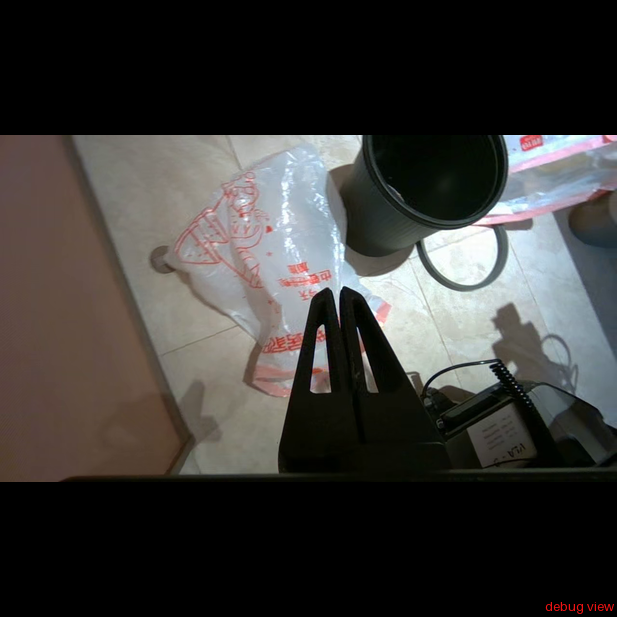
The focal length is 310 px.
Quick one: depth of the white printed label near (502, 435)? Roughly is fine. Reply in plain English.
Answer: The white printed label near (502, 435) sits about 49 centimeters away.
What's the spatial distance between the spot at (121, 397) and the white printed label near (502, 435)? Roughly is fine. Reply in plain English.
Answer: Close to 56 centimeters.
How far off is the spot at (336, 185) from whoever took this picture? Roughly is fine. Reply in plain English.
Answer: It's about 77 centimeters away.
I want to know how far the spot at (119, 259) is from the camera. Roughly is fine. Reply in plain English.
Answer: Maybe 65 centimeters.
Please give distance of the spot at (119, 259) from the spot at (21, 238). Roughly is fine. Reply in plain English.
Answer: Roughly 35 centimeters in a straight line.
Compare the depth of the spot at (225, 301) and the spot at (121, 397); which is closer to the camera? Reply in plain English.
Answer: Should be the spot at (121, 397).
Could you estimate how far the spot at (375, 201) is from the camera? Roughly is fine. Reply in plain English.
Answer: I'd estimate 51 centimeters.
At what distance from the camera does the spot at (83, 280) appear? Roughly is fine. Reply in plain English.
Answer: About 43 centimeters from the camera.
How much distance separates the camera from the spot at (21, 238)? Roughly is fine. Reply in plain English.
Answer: It's roughly 31 centimeters from the lens.
